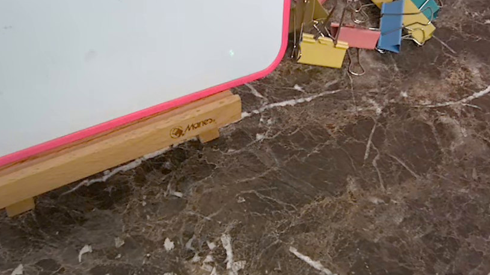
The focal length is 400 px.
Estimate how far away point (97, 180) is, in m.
0.325
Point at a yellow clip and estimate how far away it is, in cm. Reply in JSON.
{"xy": [323, 51], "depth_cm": 41.8}
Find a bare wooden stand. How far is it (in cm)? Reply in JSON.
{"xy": [6, 189], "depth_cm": 25.3}
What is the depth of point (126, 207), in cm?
32.2
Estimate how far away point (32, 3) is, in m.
0.221
